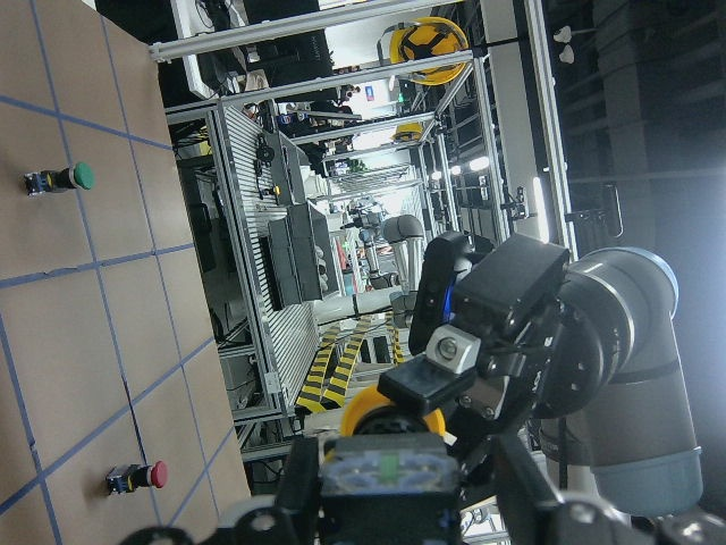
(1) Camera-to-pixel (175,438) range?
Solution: The depth is 1027 mm.
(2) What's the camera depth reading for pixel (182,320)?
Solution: Somewhere near 1162 mm.
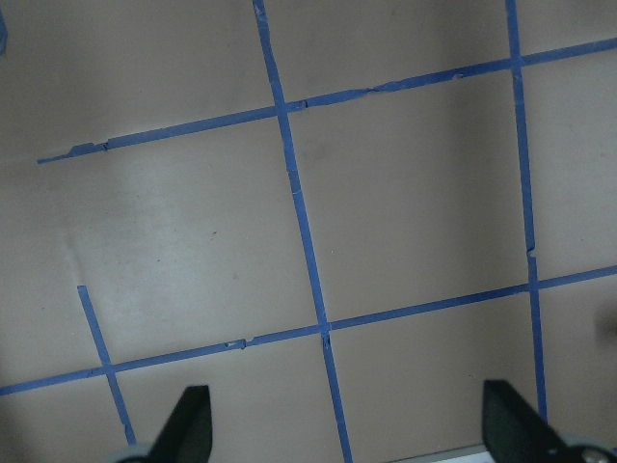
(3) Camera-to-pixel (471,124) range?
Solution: The depth is 457 mm.
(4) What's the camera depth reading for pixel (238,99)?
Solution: Somewhere near 443 mm.
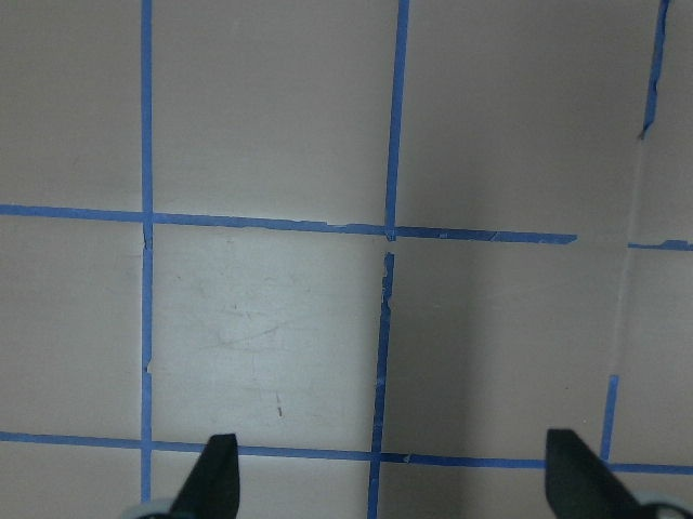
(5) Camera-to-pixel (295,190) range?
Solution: The depth is 495 mm.
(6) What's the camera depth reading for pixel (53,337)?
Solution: Somewhere near 514 mm.
